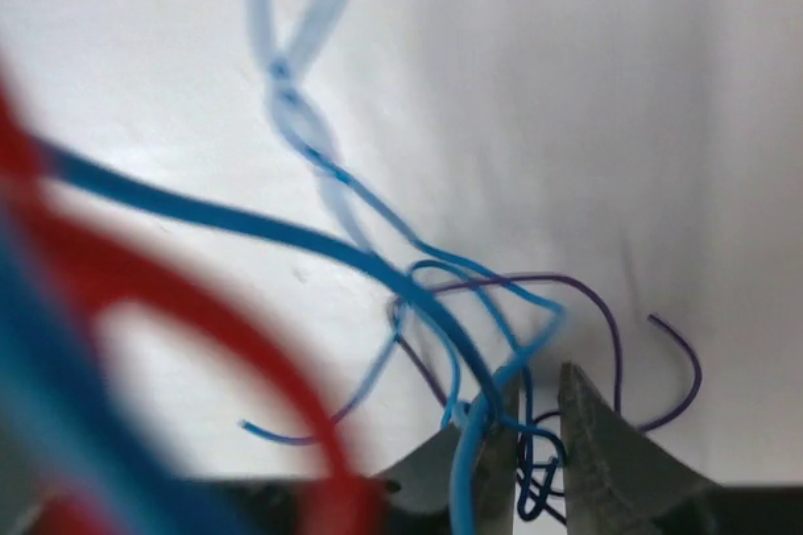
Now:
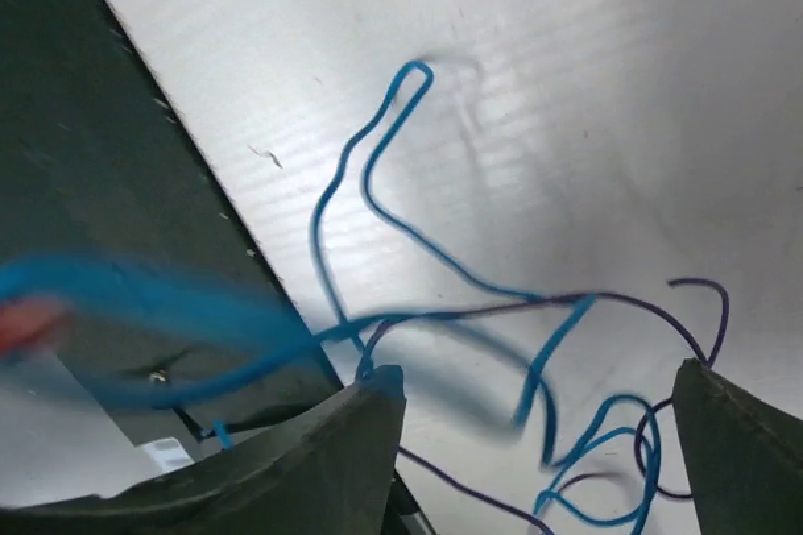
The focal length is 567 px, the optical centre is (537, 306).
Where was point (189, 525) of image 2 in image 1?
on the gripper
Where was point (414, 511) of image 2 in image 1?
out of view
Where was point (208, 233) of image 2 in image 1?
out of view
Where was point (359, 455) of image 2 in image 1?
on the gripper
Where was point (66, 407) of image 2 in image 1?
out of view
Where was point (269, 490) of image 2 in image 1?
on the gripper
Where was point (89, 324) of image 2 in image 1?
out of view
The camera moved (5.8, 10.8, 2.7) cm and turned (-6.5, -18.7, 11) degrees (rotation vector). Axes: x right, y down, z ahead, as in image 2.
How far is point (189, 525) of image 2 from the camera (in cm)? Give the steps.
Same point in image 1: it moves with the camera, so can't triangulate
Depth ≈ 6.0 cm
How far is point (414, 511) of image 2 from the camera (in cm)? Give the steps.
Same point in image 1: out of view, so can't triangulate
Depth ≈ 24.5 cm
